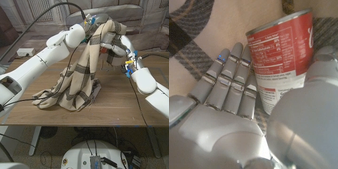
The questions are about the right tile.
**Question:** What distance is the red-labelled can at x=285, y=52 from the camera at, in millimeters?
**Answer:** 97 mm

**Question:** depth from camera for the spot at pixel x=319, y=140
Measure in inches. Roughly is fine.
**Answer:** 2 in

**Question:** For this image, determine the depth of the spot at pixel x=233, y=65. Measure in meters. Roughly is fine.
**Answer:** 0.13 m

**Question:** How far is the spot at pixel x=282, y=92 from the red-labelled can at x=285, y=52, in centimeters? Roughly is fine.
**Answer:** 4 cm

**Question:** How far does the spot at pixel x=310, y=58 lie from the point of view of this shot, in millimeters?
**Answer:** 109 mm

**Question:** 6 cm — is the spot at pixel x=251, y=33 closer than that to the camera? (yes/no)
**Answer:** No

